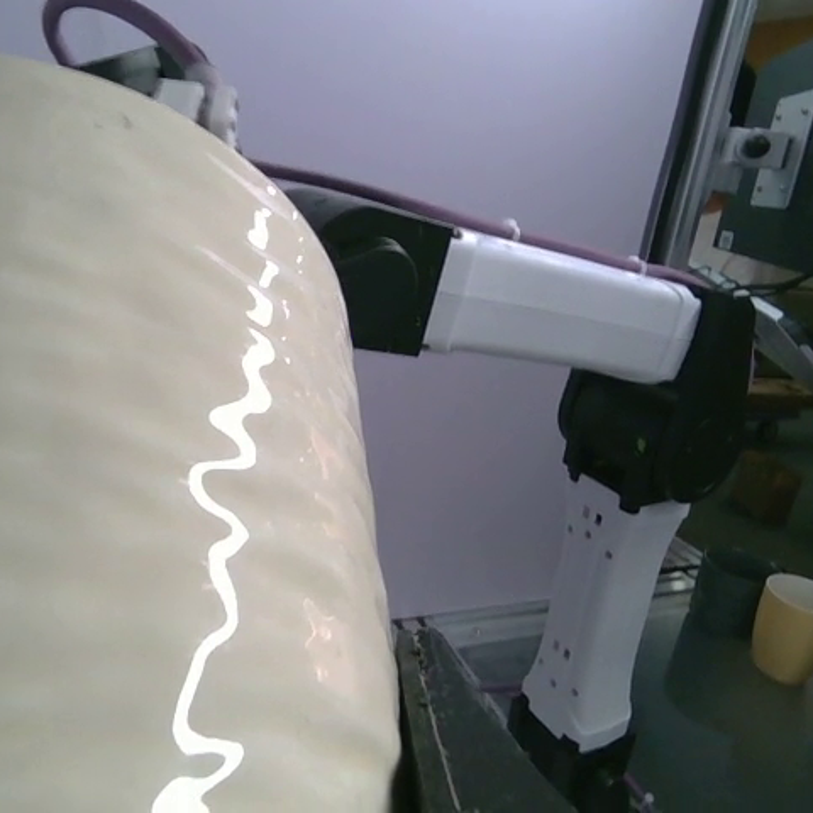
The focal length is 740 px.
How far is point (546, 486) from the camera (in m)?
0.89
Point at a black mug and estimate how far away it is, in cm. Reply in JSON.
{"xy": [734, 571], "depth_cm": 88.8}
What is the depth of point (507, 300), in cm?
33.7
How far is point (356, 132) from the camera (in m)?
0.65
